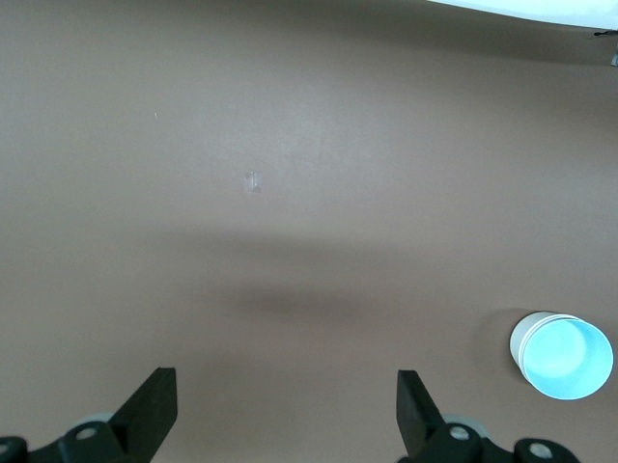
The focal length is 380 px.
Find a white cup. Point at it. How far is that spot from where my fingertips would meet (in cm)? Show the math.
Where the fingertips would meet: at (288, 377), depth ≈ 16.4 cm
White cup: at (563, 354), depth ≈ 57.4 cm
Ahead = object depth - fingertip depth = 57.4 - 16.4 = 41.0 cm
Right of the fingertips ≈ 39.9 cm
Down from the fingertips ≈ 12.2 cm
Distance = sqrt(ahead^2 + right^2 + down^2) = sqrt(41.0^2 + 39.9^2 + 12.2^2) = 58.5 cm
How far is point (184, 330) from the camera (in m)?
0.56
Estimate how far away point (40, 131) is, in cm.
50.8
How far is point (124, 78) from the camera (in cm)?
50.2
